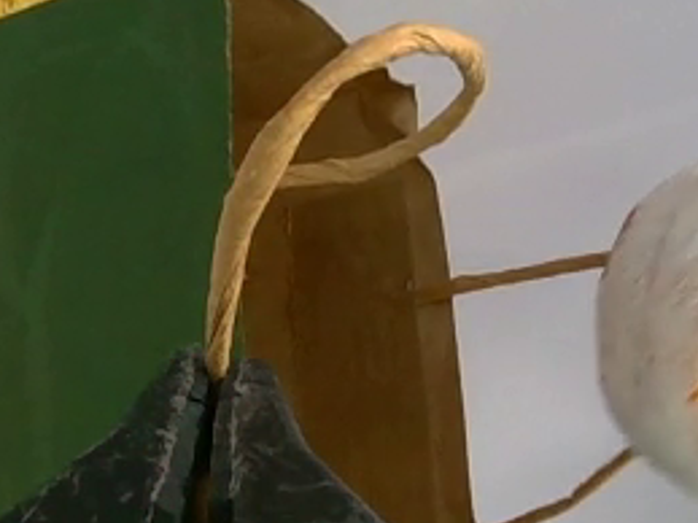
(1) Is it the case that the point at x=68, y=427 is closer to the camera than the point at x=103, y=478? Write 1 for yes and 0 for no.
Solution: 0
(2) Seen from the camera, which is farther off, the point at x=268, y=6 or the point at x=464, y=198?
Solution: The point at x=464, y=198
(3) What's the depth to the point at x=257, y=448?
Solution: 10.5cm
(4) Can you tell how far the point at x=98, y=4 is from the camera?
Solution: 22.3cm
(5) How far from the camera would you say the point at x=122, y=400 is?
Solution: 19.2cm
